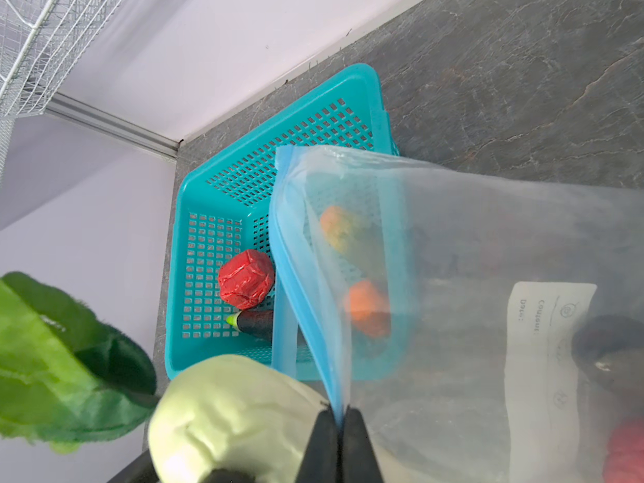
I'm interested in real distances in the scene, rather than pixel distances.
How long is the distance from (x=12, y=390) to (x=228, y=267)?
0.37 m

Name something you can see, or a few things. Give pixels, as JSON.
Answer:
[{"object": "light-blue zipper strip", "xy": [297, 264]}]

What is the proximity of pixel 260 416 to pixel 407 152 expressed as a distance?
33.9 cm

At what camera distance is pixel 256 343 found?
1.629 feet

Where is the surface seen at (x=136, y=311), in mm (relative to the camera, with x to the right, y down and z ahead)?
(-379, 133, 741)

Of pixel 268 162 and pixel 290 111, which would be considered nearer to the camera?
pixel 290 111

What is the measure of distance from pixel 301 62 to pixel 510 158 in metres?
0.39

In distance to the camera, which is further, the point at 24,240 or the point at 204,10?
the point at 24,240

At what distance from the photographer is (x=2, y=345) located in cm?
10.8

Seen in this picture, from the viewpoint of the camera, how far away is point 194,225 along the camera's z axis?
1.657 feet

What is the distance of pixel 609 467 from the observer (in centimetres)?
20.1

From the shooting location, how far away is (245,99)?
0.66 metres

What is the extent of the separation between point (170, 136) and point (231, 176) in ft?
1.38

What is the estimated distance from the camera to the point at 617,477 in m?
0.20

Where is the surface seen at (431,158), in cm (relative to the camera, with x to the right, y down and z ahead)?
(12.0, -8.5, 37.3)

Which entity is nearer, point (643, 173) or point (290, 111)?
point (643, 173)

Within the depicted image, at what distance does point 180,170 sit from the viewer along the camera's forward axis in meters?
0.78

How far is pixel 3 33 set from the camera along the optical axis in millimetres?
519
